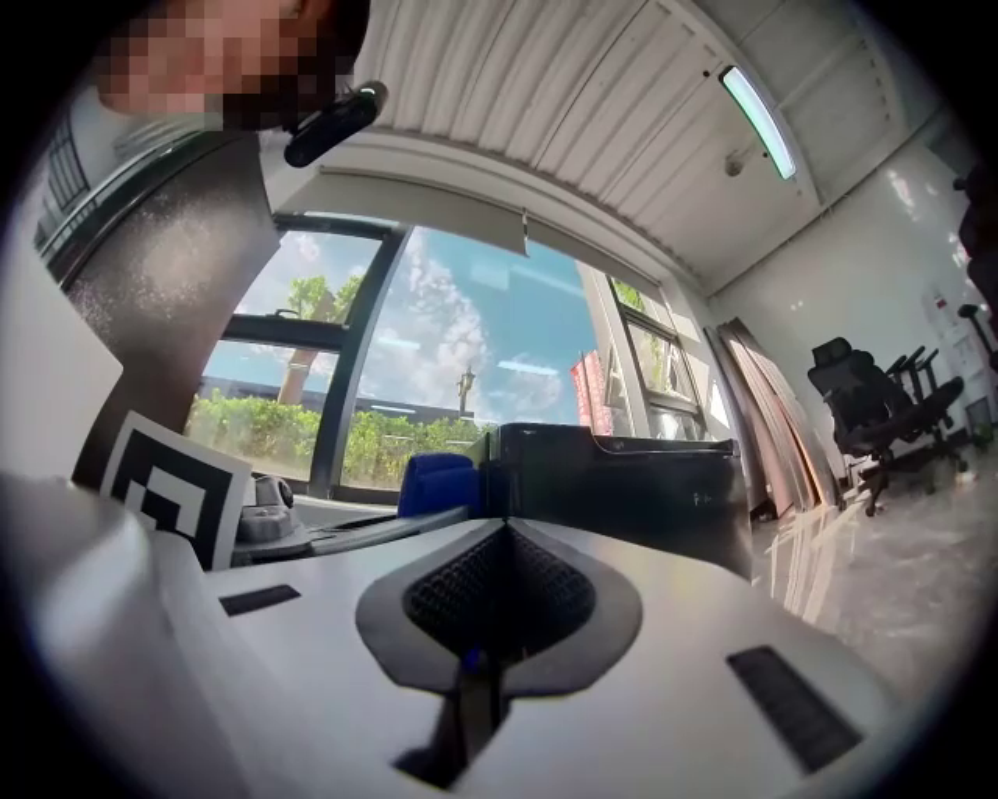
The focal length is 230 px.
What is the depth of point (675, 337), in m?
2.086
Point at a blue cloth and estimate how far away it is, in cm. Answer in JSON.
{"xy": [442, 481], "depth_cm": 14.4}
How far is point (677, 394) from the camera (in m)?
2.017
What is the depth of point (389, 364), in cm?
99.0
